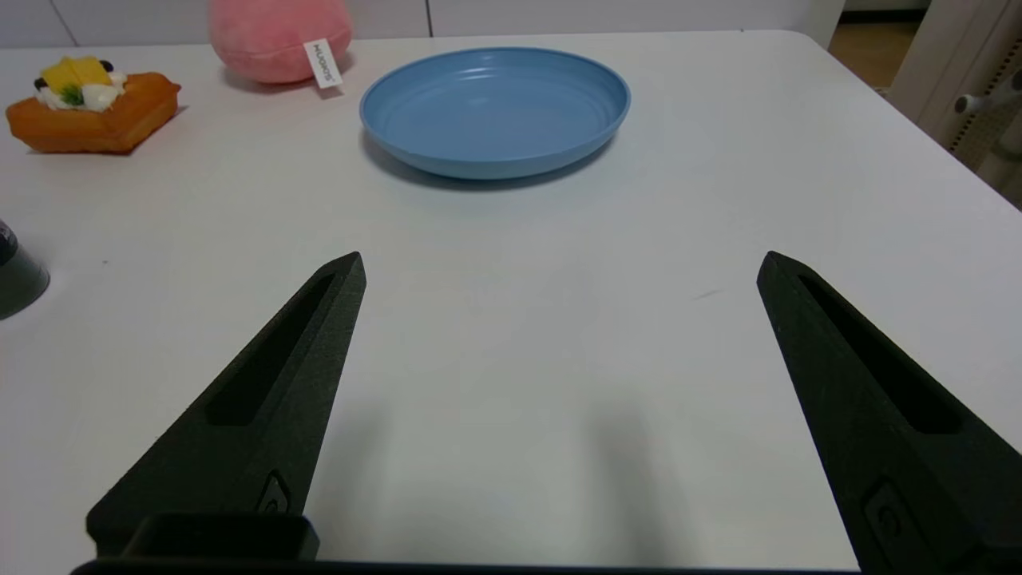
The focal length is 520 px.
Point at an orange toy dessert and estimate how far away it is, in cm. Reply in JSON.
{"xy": [97, 109], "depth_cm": 36.9}
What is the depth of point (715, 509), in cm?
18.5
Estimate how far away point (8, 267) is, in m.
0.261
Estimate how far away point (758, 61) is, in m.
0.489
